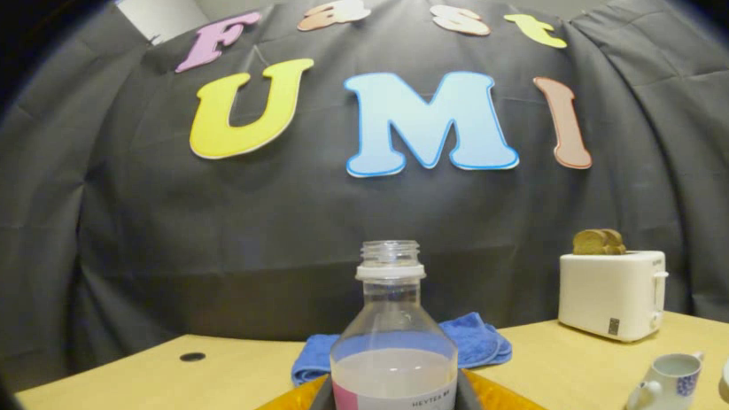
Which is the closer of the two, point column 181, row 177 or point column 408, row 283? point column 408, row 283
For my depth test, please say which of point column 236, row 338 and point column 441, row 346 is the farther object. point column 236, row 338
Point column 310, row 379 — depth? 33.2 centimeters
Please tell me the depth of point column 598, row 271 as seen from the camera. 35.7 centimeters
distance camera point column 352, row 221 55.0 centimeters
